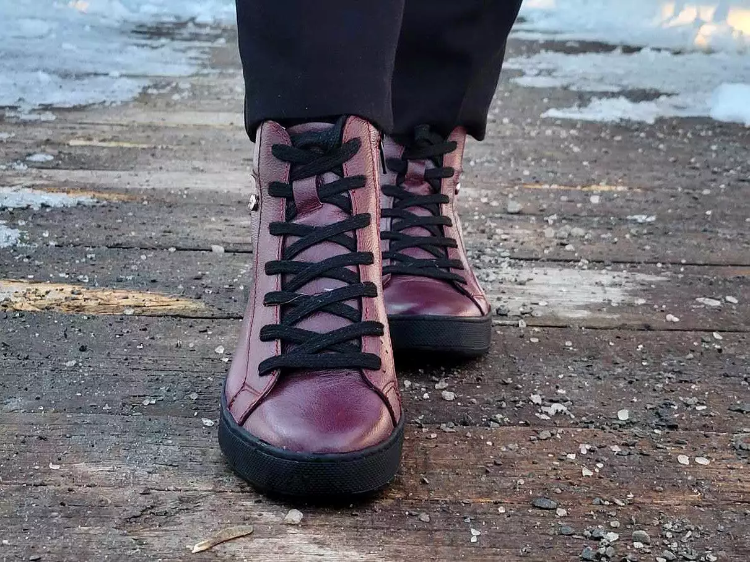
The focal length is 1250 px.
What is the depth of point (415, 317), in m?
0.897
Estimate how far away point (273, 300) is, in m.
0.787
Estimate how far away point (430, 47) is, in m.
0.959
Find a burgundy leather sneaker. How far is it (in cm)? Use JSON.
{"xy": [315, 320], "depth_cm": 78.1}
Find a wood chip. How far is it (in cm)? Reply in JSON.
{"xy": [222, 537], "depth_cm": 70.5}
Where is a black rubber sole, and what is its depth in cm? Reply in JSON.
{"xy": [308, 465], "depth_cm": 72.2}
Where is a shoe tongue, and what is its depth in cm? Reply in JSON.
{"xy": [316, 219], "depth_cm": 80.0}
